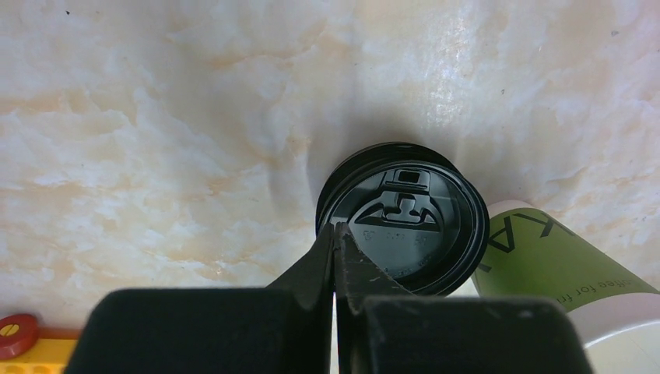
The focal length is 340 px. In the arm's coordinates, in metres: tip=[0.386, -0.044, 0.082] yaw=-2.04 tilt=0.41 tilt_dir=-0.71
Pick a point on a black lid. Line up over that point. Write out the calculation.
Black lid: at (397, 191)
Where the gripper would land: (331, 210)
Offset right in the picture ≈ 0.033 m
Offset up in the picture ≈ 0.009 m
Picture right, in the arm's axes = (cos(yaw), sin(yaw)) = (cos(-2.04), sin(-2.04)) = (-0.452, -0.892)
Picture up, in the arm's axes = (-sin(yaw), cos(yaw)) = (0.892, -0.452)
Move = offset right × picture right + offset up × picture up = 0.033 × (-0.452, -0.892) + 0.009 × (0.892, -0.452) = (-0.007, -0.034) m
Target = tip + move = (0.386, -0.044) + (-0.007, -0.034) = (0.379, -0.078) m
Length of the move = √((-0.007)² + (-0.034)²) = 0.035 m
Lined up to begin with (within 0.02 m)? 0.035 ≥ 0.02, so no
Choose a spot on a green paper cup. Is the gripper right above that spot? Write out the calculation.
Green paper cup: at (539, 262)
Where the gripper would land: (331, 210)
Offset right in the picture ≈ 0.110 m
Offset up in the picture ≈ -0.032 m
Picture right, in the arm's axes = (cos(yaw), sin(yaw)) = (cos(-2.04), sin(-2.04)) = (-0.452, -0.892)
Picture up, in the arm's axes = (-sin(yaw), cos(yaw)) = (0.892, -0.452)
Move = offset right × picture right + offset up × picture up = 0.110 × (-0.452, -0.892) + (-0.032) × (0.892, -0.452) = (-0.078, -0.084) m
Target = tip + move = (0.386, -0.044) + (-0.078, -0.084) = (0.308, -0.128) m
Length of the move = √((-0.078)² + (-0.084)²) = 0.115 m
Lined up (within 0.02 m)? 0.115 ≥ 0.02, so no
